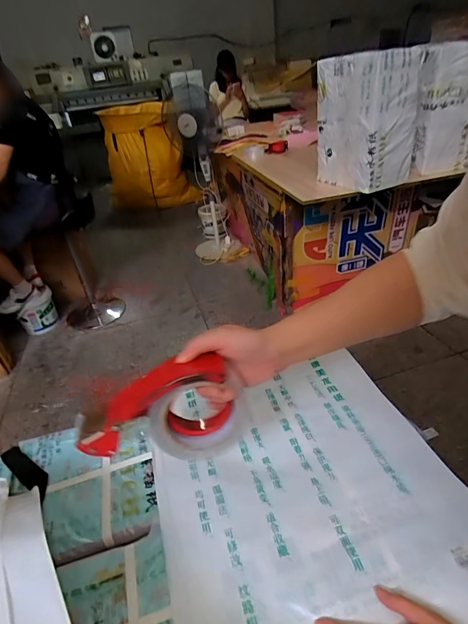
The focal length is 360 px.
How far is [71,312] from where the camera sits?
8.405 ft

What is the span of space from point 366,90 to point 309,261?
2.777 feet

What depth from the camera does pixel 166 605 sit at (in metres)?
0.420

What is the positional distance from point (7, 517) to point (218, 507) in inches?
9.79

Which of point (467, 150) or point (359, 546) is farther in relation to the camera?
point (467, 150)

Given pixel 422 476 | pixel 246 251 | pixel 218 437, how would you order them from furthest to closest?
pixel 246 251 > pixel 422 476 > pixel 218 437

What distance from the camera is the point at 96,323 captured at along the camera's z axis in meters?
2.235

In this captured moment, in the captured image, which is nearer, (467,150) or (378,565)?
(378,565)

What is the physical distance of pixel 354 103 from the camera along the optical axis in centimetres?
126.8

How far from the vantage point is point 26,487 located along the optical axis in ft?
1.853

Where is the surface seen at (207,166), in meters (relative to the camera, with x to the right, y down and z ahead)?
(-0.194, -1.066, 2.659)

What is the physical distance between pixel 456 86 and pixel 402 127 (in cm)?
29.9

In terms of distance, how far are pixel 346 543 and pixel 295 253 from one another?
60.05 inches

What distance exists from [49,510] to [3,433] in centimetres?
134.0

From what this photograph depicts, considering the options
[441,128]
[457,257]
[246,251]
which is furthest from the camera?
[246,251]

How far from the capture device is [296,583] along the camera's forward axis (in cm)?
42.0

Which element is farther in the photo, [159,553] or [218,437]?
[159,553]

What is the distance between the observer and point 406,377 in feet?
5.188

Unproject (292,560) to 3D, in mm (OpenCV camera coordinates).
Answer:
(70, 299, 436)

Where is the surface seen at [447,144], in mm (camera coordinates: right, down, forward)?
(846, -664, 1435)

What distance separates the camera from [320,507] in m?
0.489

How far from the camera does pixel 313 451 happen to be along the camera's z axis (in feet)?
1.837

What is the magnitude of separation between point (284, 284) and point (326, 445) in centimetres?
143.2
